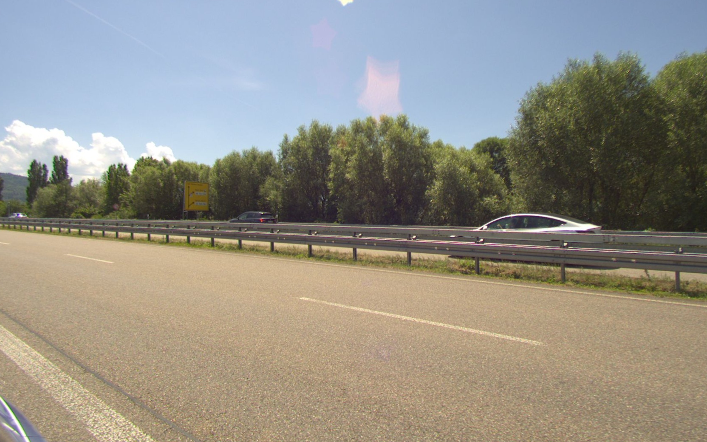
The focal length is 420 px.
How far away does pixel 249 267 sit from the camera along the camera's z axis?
37.1 ft

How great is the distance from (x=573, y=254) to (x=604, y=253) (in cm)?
59

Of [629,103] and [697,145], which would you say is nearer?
[697,145]

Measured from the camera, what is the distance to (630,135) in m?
23.3

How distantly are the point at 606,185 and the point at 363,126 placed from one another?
17298mm

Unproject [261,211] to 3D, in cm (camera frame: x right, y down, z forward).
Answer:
(-1032, -105, 4760)

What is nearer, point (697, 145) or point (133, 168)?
point (697, 145)

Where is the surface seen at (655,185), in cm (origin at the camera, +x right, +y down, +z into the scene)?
(1663, -191, 2342)

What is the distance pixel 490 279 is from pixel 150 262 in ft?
31.8

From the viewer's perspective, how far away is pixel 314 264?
12076 millimetres

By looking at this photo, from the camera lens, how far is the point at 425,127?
112 ft

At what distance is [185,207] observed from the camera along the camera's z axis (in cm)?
5867

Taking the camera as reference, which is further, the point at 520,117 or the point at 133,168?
the point at 133,168

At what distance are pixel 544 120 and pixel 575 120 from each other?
2.14m

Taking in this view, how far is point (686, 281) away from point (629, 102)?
20372 millimetres

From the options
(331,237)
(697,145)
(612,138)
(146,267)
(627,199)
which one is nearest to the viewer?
(146,267)

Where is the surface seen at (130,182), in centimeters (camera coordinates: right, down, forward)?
(-3697, -626, 6969)

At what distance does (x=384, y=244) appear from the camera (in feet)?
39.7

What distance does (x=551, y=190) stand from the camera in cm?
2747

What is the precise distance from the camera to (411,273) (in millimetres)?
10211

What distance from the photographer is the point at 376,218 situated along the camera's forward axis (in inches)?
1293

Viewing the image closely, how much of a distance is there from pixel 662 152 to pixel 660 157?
1.44 metres

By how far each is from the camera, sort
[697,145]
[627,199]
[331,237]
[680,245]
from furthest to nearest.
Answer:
[627,199] > [697,145] > [331,237] > [680,245]
